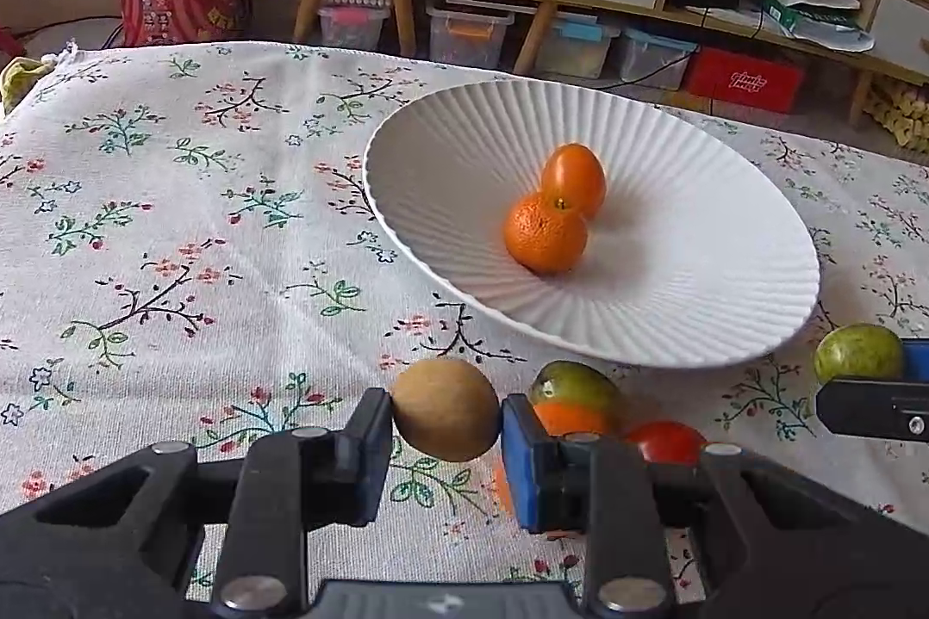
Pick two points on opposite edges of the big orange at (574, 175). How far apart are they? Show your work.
True size ~ 3.2 cm
Endpoints: (548, 160), (605, 193)
Size in the image = sqrt((605 - 548)**2 + (193 - 160)**2) = 66 px
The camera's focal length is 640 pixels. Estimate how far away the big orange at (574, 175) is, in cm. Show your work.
Depth = focal length * true size / size in the image = 640 * 3.2 / 66 = 31.0 cm
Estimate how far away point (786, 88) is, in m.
1.303
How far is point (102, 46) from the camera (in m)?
1.167
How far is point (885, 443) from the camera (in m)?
0.233
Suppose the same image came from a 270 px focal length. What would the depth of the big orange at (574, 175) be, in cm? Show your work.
Depth = focal length * true size / size in the image = 270 * 3.2 / 66 = 13.1 cm
